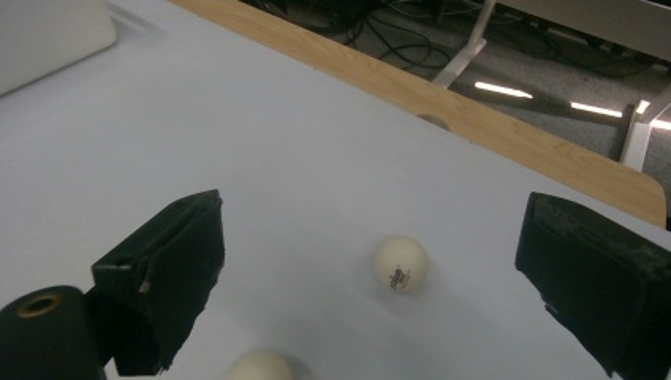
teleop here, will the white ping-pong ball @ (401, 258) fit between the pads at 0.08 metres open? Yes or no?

yes

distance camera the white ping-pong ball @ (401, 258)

about 0.235 metres

